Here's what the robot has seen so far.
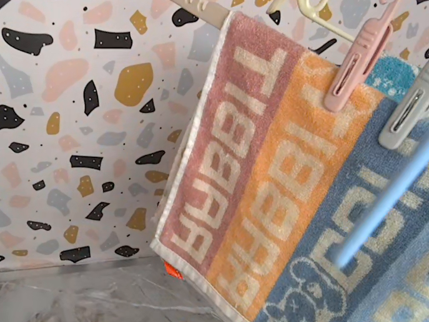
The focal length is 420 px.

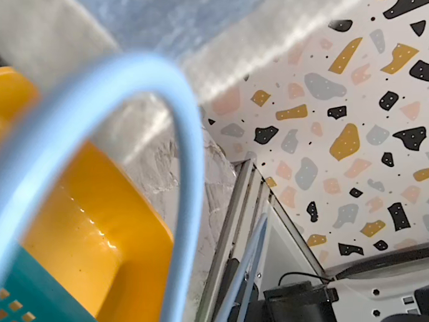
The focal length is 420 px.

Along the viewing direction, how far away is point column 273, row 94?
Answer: 71.4 centimeters
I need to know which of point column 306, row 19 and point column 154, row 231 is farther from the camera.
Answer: point column 154, row 231
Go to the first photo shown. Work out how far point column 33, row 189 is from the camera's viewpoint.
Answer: 59.3 centimeters
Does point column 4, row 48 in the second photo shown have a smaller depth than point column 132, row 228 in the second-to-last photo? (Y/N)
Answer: Y
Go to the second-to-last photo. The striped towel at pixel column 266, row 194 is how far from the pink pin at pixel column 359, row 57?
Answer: 11.6 centimeters
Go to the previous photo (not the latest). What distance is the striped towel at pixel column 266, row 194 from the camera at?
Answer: 34.5 centimeters
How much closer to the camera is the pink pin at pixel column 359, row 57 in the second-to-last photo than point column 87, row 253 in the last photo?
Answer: 10.6 centimeters
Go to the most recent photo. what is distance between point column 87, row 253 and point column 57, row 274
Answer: 4.2 centimeters
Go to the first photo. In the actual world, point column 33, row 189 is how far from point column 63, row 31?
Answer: 23.1 centimeters
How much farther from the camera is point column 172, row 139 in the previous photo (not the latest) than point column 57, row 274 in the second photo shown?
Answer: 31.4 centimeters
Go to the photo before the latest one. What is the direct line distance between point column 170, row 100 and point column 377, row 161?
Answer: 38.1 centimeters
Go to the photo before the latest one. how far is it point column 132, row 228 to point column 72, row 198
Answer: 14.2 centimeters
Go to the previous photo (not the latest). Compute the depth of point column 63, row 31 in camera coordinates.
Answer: 48.8 centimeters
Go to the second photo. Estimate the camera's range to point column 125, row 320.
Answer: 37.0 centimeters
